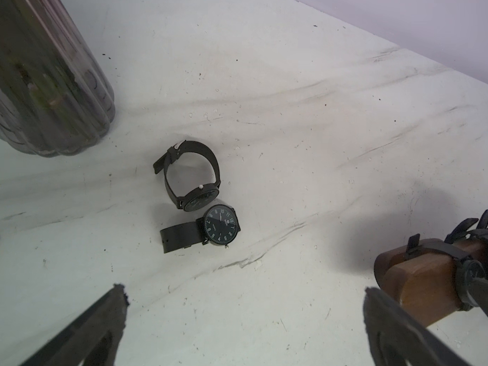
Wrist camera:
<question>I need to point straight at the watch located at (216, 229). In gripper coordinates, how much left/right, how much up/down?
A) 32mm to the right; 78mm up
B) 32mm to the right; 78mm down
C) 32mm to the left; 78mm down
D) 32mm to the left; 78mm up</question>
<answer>C</answer>
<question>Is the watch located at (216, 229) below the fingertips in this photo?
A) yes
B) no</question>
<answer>B</answer>
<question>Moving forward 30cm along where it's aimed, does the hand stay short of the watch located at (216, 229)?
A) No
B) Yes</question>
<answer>A</answer>
